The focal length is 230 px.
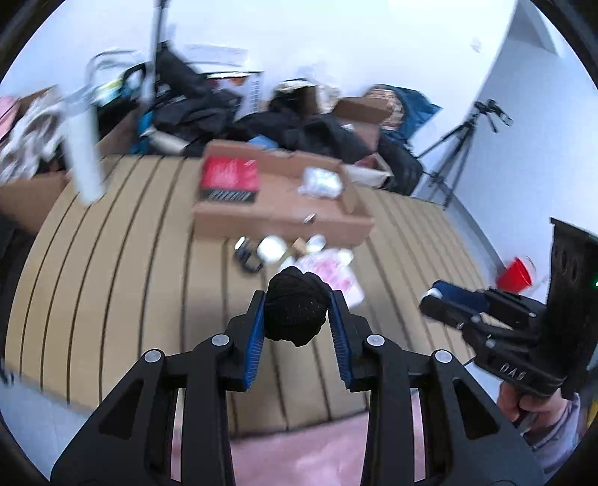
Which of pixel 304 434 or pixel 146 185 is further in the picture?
pixel 146 185

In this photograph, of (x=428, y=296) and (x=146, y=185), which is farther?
(x=146, y=185)

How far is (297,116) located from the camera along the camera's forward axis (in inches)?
29.58

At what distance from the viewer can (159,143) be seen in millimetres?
494

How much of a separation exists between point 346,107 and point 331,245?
0.444 m

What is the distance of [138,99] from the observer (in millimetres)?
584

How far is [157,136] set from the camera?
0.486m

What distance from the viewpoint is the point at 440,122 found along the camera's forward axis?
1033mm

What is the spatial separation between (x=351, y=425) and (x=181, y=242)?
364mm

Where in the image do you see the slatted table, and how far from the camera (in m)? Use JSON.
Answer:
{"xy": [111, 261], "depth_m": 0.266}

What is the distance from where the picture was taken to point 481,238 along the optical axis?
184.0 cm

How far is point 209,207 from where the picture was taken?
31.1 centimetres

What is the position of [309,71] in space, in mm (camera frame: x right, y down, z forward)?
(53, -698, 780)

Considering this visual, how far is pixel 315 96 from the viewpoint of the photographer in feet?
2.137

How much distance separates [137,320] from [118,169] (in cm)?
35.9

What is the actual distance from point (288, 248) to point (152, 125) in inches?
19.35

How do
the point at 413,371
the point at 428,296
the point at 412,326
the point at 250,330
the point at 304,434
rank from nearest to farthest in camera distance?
the point at 413,371 → the point at 250,330 → the point at 428,296 → the point at 304,434 → the point at 412,326

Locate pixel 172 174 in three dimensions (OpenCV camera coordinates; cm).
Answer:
(-26.5, -13.5, 42.6)
